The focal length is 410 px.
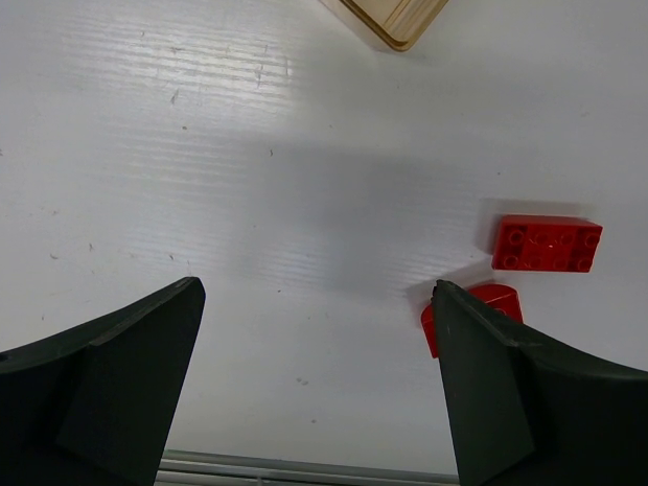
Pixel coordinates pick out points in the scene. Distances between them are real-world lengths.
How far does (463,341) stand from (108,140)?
0.23 metres

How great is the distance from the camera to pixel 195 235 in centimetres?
26.2

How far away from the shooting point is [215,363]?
0.980 feet

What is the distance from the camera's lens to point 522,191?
257 mm

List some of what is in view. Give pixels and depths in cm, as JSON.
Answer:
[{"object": "red lego", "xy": [547, 244], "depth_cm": 25.1}]

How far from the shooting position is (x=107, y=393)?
3.54 inches

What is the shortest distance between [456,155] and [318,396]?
0.659ft

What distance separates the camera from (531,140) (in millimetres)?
245

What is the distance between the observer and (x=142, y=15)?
0.711 feet

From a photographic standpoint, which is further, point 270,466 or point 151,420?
point 270,466

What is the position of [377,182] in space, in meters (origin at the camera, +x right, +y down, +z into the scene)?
(0.033, -0.037, 0.252)

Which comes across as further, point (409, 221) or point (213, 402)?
point (213, 402)

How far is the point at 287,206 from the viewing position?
0.842 ft

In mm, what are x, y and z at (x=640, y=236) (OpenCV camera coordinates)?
(212, -4, 270)

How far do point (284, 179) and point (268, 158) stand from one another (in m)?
0.02

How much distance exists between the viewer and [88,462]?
0.276 feet

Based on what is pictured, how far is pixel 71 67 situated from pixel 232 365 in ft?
0.70

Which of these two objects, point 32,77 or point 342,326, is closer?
point 32,77
